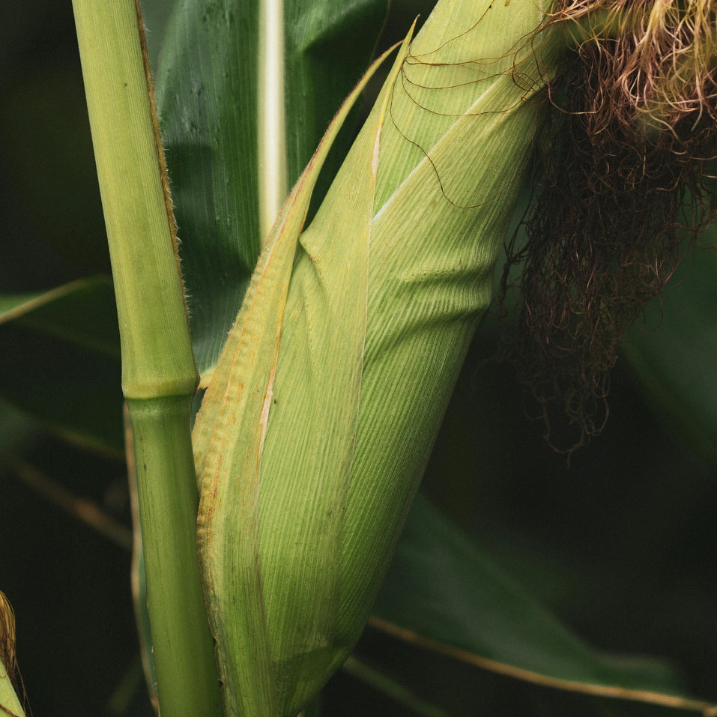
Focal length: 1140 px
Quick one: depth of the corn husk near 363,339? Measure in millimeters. Roughly 255 mm.
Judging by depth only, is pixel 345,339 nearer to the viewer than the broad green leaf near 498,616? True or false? True.
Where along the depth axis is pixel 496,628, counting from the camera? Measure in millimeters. Roughly 356 mm.
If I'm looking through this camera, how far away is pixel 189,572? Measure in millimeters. Roughly 253 mm.
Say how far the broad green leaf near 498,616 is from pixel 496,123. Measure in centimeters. Roughly 17.9 cm.
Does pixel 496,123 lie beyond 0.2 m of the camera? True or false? True.
